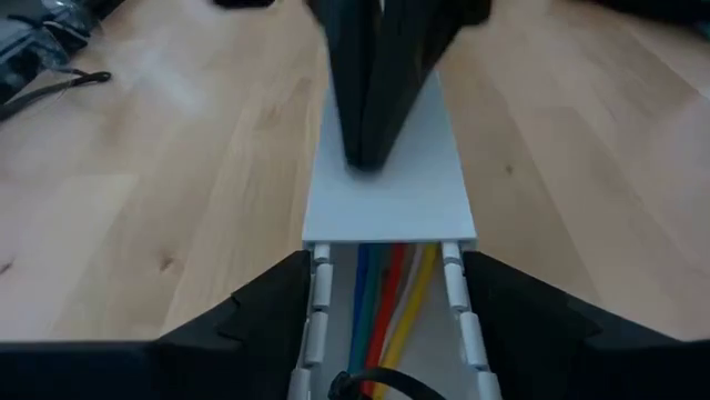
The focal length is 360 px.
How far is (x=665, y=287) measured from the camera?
0.143 metres

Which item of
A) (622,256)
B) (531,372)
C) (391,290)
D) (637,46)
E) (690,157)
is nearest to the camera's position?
(531,372)

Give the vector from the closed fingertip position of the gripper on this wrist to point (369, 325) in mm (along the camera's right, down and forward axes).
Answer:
(-6, 23, 13)

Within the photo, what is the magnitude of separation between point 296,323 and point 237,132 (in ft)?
0.524

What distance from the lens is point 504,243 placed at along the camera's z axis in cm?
15.9

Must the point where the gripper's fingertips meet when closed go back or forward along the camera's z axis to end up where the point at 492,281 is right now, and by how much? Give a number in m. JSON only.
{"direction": "back", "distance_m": 0.022}

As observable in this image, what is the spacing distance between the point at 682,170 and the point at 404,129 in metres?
0.164

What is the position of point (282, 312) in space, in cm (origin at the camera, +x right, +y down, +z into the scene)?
(-1.6, 2.3, 7.7)

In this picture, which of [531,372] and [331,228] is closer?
[531,372]

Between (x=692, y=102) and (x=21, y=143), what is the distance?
0.422 m

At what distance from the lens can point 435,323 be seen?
0.428 feet

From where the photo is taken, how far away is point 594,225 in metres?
0.165

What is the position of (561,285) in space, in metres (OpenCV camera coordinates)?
(0.083, 0.033, 0.144)

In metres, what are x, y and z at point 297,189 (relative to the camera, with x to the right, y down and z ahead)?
(-0.030, -0.007, 0.184)

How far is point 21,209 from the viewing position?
18.0 centimetres

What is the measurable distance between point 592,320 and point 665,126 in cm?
21.8

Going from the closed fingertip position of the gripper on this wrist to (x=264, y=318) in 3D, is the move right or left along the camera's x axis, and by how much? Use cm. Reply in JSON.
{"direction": "left", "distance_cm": 2.7}

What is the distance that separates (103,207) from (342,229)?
0.144 m

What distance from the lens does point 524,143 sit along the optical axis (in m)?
0.206

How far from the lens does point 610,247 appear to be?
156 millimetres

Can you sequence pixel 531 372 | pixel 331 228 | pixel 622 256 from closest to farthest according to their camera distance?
1. pixel 531 372
2. pixel 331 228
3. pixel 622 256

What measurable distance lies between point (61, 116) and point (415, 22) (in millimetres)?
248

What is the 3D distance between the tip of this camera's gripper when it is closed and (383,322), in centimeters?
2.8

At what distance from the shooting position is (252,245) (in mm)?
161

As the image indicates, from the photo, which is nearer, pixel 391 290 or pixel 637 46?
pixel 391 290

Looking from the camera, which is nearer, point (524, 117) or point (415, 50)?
point (415, 50)

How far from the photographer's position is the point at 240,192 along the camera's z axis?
184mm
